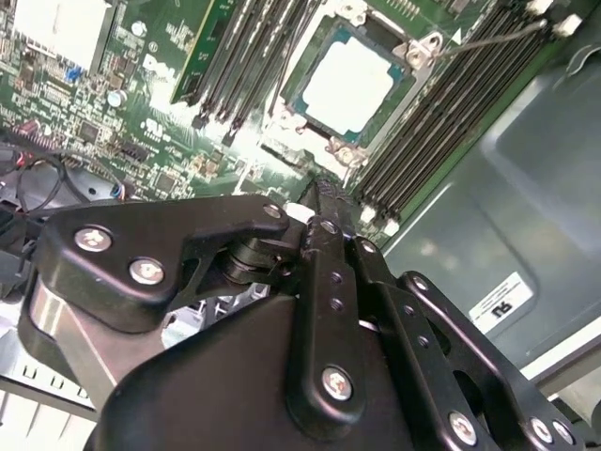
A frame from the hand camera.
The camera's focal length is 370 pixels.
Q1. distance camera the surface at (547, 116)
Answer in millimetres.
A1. 199 millimetres

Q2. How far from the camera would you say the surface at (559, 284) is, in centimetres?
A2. 14.6 centimetres

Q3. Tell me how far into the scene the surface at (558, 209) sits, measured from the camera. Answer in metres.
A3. 0.163 metres

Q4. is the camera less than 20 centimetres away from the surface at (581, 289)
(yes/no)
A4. yes

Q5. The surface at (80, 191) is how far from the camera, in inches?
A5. 11.2 inches

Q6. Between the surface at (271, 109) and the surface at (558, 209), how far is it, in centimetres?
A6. 16.1 centimetres

